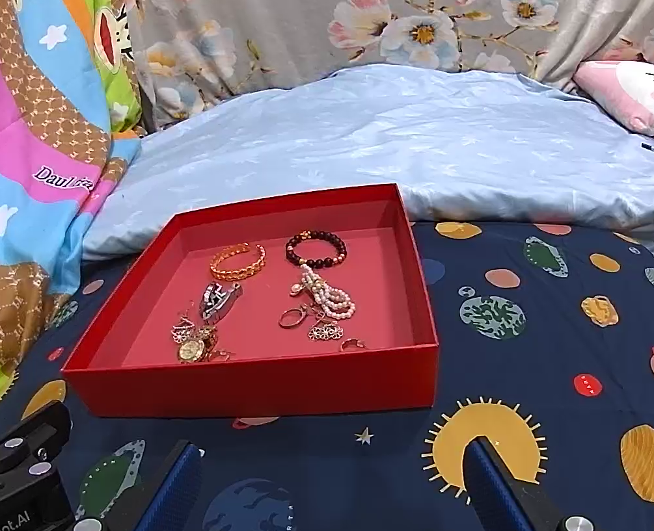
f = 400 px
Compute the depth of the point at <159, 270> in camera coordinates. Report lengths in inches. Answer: 14.8
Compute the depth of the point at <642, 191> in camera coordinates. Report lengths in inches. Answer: 16.0
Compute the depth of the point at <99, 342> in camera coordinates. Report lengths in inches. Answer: 10.6
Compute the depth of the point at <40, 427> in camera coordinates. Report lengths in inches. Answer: 4.4
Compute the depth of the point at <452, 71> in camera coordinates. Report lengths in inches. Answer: 41.3
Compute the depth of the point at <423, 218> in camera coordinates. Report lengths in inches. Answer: 16.4
